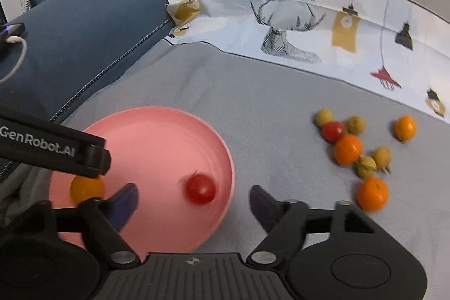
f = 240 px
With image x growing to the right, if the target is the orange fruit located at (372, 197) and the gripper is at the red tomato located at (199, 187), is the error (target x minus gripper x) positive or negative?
positive
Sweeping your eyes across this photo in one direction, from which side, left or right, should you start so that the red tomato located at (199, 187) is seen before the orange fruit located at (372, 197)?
left
